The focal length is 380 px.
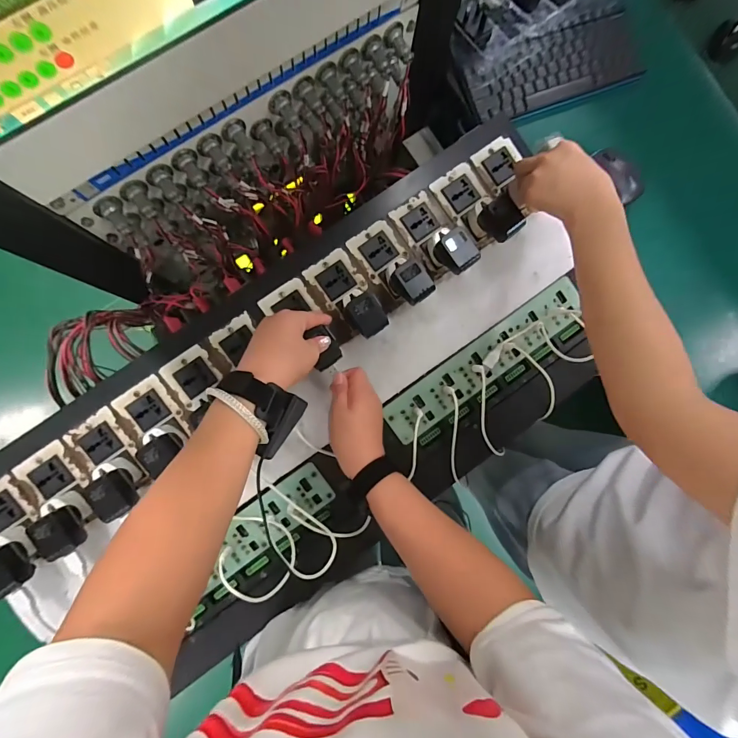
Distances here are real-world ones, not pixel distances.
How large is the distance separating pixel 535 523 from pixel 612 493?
114 mm

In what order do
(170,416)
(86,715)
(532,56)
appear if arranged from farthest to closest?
(532,56) → (170,416) → (86,715)

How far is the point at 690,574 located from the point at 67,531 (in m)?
0.64

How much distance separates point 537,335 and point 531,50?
42.9 cm

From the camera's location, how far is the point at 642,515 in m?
0.40

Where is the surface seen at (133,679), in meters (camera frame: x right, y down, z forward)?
(-0.138, 0.181, 0.228)

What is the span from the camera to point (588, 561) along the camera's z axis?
0.43 metres

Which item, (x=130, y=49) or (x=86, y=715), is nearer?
(x=86, y=715)

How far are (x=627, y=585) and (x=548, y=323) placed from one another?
0.32 metres

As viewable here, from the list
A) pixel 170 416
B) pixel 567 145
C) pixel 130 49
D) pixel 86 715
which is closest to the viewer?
pixel 86 715

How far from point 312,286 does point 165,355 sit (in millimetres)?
210

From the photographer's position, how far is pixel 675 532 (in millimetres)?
360

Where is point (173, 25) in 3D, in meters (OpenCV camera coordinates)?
(-0.137, -0.244, 0.264)

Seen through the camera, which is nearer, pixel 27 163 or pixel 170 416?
pixel 27 163

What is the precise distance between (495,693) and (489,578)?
83 millimetres

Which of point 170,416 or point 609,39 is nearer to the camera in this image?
point 170,416

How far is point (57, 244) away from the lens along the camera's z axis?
54.2 cm

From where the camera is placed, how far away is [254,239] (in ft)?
1.90

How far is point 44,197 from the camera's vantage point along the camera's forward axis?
31.6cm

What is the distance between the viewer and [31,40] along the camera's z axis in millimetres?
225

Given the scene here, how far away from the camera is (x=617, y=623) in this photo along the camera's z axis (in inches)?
15.15

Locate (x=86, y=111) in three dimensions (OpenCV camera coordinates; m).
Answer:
(-0.212, -0.194, 0.285)

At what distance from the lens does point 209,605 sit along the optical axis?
0.51 metres
